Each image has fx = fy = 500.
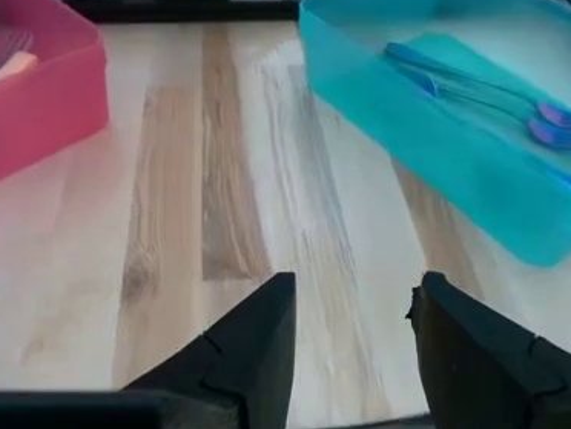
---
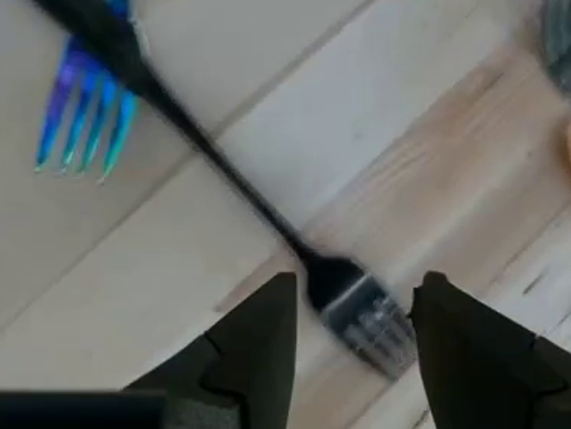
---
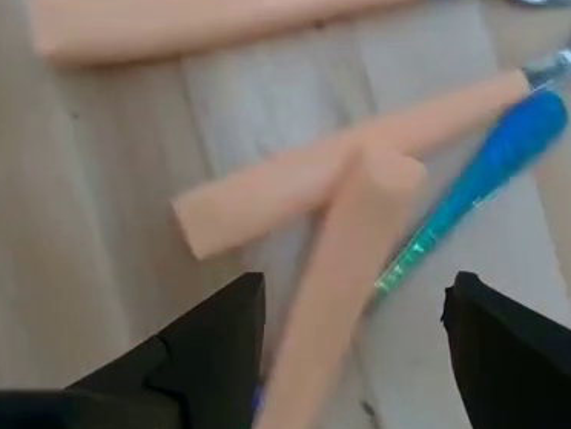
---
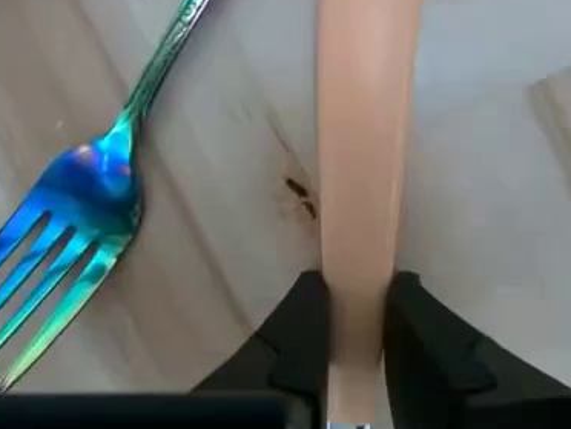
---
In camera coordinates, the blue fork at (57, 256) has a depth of 0.105 m.
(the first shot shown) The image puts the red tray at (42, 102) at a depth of 0.317 m.
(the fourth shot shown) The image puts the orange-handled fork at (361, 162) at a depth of 0.093 m.
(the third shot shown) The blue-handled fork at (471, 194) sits 0.152 m from the camera.
